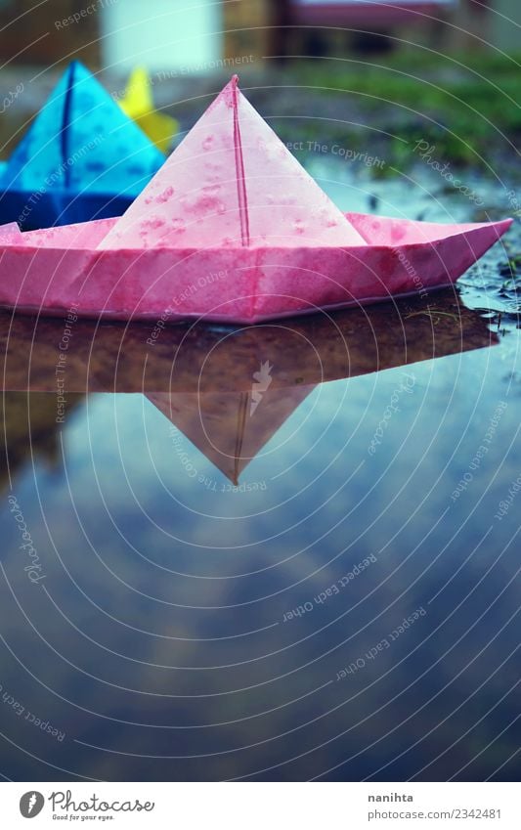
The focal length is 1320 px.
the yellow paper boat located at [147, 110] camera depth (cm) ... 112
